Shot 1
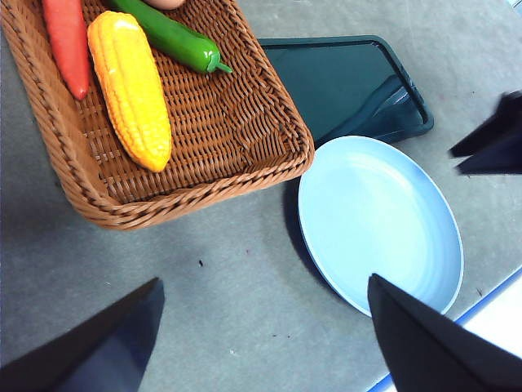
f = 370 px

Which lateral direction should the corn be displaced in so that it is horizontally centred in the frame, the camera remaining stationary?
right

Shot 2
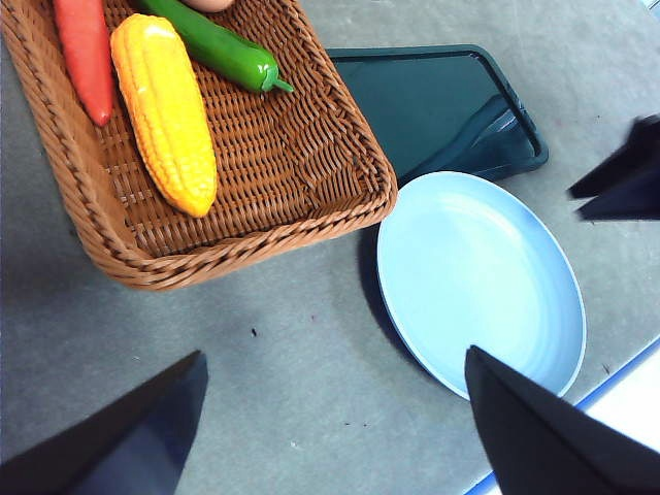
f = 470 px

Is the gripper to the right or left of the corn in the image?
right

